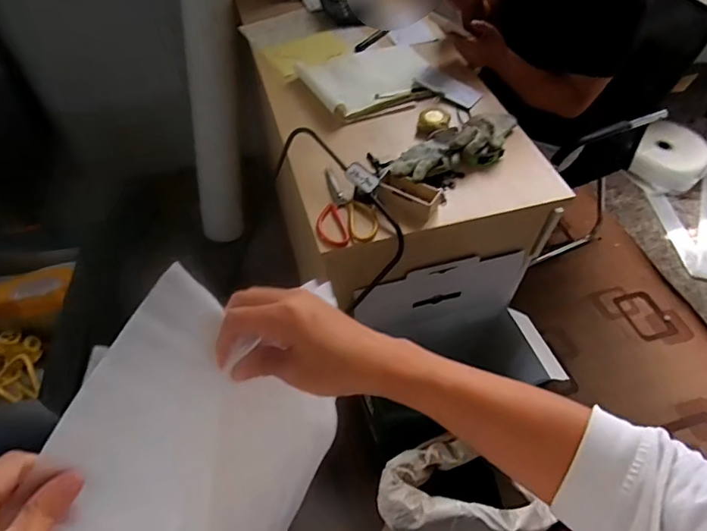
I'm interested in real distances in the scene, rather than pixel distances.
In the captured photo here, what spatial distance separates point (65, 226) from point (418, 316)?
3.845 ft

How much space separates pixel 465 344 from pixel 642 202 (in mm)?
1274

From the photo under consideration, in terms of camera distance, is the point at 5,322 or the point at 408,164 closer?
the point at 408,164

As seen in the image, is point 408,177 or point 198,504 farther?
point 408,177

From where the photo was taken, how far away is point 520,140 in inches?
38.59

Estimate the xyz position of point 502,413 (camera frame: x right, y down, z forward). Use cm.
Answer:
(9.7, 9.5, 31.3)

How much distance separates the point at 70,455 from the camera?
10.87 inches

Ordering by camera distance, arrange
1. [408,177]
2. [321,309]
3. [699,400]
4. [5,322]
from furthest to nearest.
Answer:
[699,400], [5,322], [408,177], [321,309]

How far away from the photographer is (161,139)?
1722mm

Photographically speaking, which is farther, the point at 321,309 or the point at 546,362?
the point at 546,362

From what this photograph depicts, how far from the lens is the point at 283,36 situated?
125.0cm

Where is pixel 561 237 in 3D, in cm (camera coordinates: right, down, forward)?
(76.9, -10.5, 178.8)

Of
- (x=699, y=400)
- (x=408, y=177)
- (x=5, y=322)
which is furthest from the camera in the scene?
(x=699, y=400)

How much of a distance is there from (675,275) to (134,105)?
1991 mm

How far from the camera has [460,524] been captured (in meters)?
0.902

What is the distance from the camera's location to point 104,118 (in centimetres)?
165.0

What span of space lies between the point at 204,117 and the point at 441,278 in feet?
3.161

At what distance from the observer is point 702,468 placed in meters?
0.282

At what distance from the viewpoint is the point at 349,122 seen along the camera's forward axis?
1.013 meters

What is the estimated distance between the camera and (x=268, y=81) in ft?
3.710

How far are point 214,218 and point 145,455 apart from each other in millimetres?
1427

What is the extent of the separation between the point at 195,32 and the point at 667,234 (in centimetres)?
181.5

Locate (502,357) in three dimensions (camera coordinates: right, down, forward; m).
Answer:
(0.345, 0.213, 1.117)
